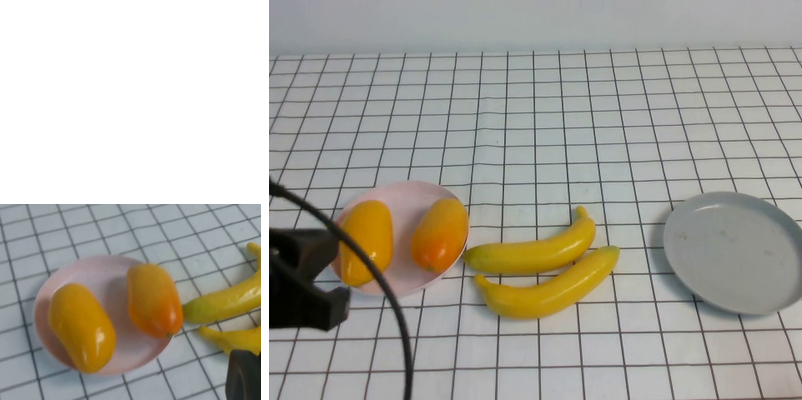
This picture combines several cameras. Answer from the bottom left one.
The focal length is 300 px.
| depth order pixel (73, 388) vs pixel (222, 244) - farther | pixel (222, 244) |
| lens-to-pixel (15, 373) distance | 360 mm |
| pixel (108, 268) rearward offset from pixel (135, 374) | 76 mm |
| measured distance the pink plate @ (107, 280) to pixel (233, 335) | 186 mm |
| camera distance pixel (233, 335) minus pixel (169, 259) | -96 mm |
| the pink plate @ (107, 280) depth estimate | 425 mm |
